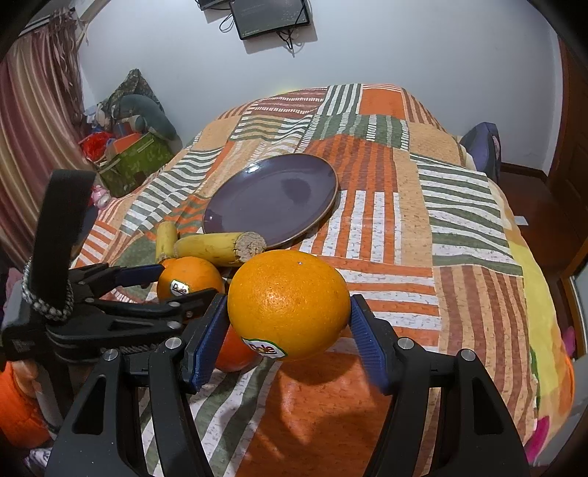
Which of the banana at column 229, row 249 and the dark purple plate is at the greater distance from the camera?
=> the dark purple plate
How far should the jaws open to grab the banana at column 229, row 249, in cm?
=> ~3.2 cm
Find the distance between the striped patchwork blanket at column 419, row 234 and the camera. Measure in cm.
=> ~21.0 cm
